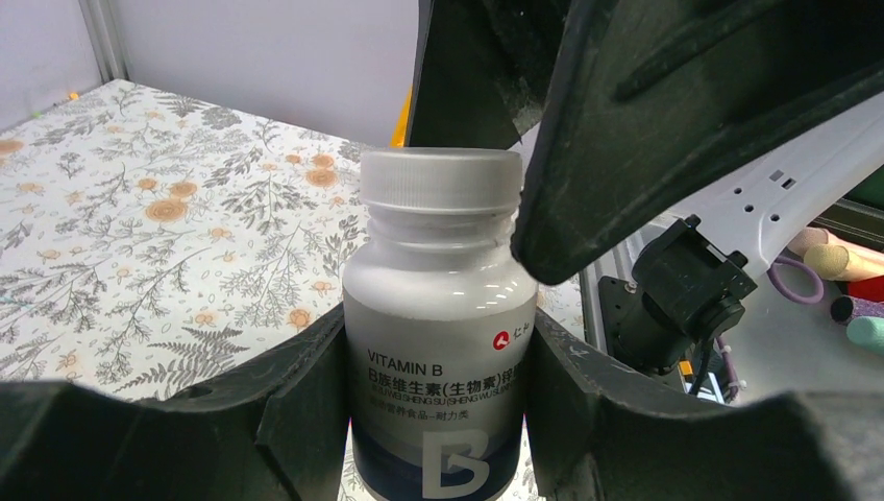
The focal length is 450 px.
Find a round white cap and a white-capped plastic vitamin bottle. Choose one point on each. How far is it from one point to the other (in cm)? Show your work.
Round white cap: pixel (415, 180), depth ≈ 9.3 cm
White-capped plastic vitamin bottle: pixel (440, 291), depth ≈ 9.7 cm
Offset across the image ≈ 2.4 cm
Depth offset = 9.7 - 9.3 = 0.4 cm
Total distance = √(offset across the image² + depth offset²) = √(2.4² + 0.4²) = 2.4 cm
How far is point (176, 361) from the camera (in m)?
0.360
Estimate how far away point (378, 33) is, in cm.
60.8
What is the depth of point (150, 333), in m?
0.373
